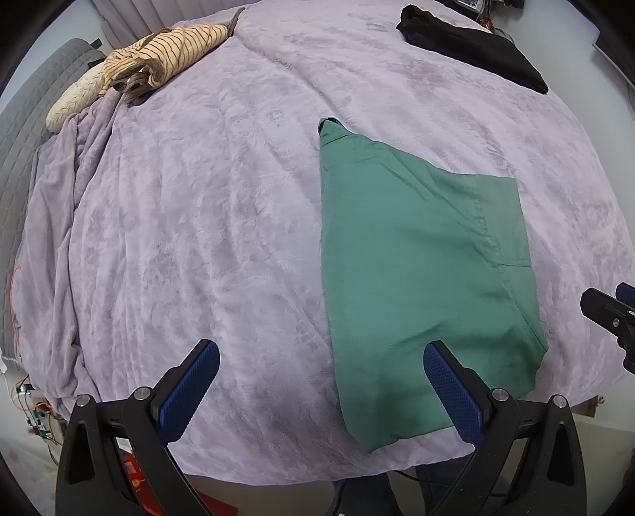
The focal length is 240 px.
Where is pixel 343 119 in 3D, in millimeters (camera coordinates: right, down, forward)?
(39, -240, 337)

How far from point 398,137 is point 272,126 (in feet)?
0.656

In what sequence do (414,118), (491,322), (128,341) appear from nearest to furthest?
(491,322) → (128,341) → (414,118)

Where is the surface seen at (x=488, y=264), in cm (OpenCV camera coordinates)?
(18.2, -0.6, 22.0)

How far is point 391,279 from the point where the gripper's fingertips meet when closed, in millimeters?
118

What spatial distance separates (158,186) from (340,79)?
1.248 feet

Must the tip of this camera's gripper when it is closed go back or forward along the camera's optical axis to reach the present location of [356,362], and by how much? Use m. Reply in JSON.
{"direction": "forward", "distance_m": 0.081}

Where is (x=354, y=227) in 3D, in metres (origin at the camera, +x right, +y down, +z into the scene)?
(0.035, -0.042, 0.238)

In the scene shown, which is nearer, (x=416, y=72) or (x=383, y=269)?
(x=383, y=269)

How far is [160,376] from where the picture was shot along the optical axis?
0.252 metres

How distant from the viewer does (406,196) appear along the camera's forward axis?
23.9 cm

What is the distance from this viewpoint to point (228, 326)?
0.269 m

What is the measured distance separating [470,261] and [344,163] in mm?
173

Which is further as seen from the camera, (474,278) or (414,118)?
(414,118)

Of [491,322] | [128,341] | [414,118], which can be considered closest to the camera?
[491,322]

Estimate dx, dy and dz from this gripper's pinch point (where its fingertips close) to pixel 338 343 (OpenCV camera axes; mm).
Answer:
(18, 32, 89)

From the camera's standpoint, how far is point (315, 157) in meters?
0.328

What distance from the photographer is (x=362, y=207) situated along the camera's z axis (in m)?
0.241

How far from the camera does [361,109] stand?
13.29 inches

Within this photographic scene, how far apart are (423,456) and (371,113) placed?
1.623 ft

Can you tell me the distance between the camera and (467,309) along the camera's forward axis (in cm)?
21.3

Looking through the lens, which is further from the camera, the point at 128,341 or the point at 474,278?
the point at 128,341

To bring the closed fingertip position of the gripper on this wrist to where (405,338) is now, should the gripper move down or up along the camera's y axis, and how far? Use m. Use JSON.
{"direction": "down", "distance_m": 0.027}

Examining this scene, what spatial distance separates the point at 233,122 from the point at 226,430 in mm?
463

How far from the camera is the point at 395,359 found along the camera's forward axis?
204 millimetres

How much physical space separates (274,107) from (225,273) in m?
0.295

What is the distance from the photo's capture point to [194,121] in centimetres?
38.0
